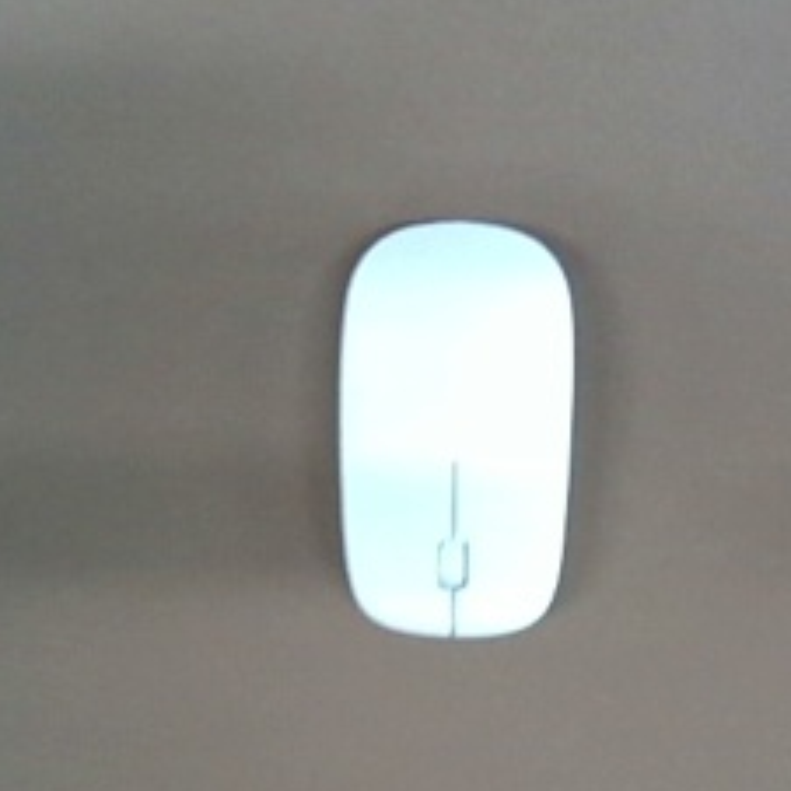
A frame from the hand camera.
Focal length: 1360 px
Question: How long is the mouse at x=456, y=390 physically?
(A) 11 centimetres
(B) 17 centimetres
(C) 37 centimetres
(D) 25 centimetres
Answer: (A) 11 centimetres

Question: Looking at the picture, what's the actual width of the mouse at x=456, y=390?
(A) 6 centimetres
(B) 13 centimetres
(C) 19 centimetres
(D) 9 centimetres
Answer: (A) 6 centimetres

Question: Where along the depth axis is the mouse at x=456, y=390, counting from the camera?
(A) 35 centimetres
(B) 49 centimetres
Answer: (A) 35 centimetres

